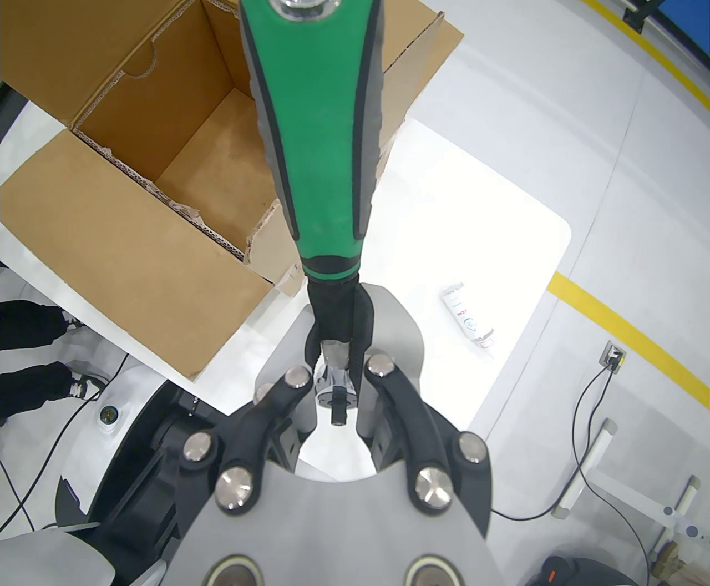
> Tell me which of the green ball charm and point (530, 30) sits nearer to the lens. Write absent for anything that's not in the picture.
absent
> Is it point (465, 133) or the box seen at (111, 238) that's farther from the camera? Write absent for anything that's not in the picture.
Point (465, 133)
